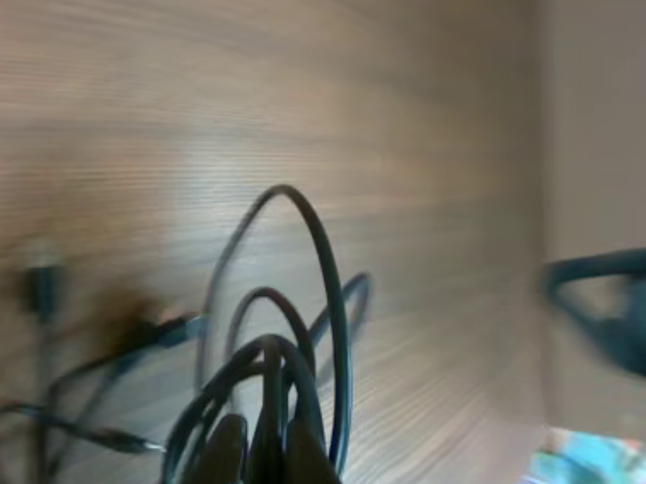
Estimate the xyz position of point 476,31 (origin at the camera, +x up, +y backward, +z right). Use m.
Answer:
(0.230, -0.623, 0.165)

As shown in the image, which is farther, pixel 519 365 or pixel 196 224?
pixel 519 365

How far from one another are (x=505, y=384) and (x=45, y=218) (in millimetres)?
631

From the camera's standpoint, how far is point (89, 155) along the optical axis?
0.237m

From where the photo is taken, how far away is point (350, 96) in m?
0.415

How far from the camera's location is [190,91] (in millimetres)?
286

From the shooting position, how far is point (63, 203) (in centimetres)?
22.7

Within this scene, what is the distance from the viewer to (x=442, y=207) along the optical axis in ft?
1.812

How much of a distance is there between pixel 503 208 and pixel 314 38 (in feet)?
1.337

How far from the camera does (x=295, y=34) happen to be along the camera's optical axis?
36.0 centimetres

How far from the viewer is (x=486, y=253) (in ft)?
2.143

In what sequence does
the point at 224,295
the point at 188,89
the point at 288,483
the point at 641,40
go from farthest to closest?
the point at 641,40 > the point at 224,295 > the point at 188,89 > the point at 288,483

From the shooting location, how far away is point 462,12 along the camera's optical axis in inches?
23.25

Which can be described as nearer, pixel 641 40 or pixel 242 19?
pixel 242 19

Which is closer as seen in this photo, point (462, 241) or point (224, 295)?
point (224, 295)

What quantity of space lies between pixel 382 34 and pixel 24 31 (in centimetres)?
30.4

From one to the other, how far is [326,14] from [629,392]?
2.430ft

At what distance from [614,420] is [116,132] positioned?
86.8 cm

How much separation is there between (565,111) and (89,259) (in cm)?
81.3

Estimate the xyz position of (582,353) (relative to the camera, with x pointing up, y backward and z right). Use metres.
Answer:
(-0.170, -0.876, 0.390)

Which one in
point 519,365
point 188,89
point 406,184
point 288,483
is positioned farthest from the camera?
point 519,365

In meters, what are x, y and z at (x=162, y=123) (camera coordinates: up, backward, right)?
(0.059, -0.271, -0.081)

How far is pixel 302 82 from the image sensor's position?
367 millimetres
